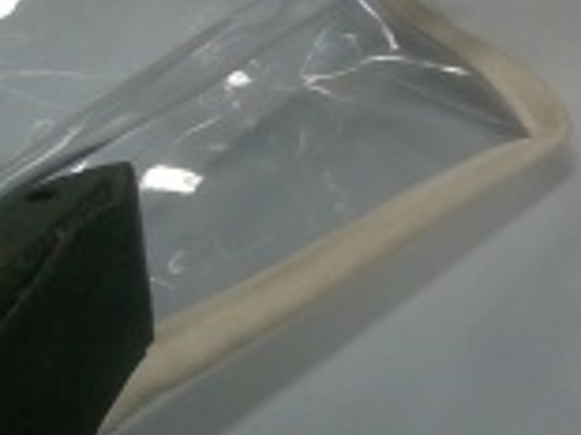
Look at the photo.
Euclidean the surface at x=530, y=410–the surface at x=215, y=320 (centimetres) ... 5.7
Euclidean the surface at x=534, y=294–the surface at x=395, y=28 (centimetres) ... 8.4
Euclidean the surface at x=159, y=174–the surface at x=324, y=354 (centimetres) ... 5.6
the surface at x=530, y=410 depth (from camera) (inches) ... 5.6
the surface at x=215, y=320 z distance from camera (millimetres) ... 136
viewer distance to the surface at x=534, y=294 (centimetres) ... 15.9
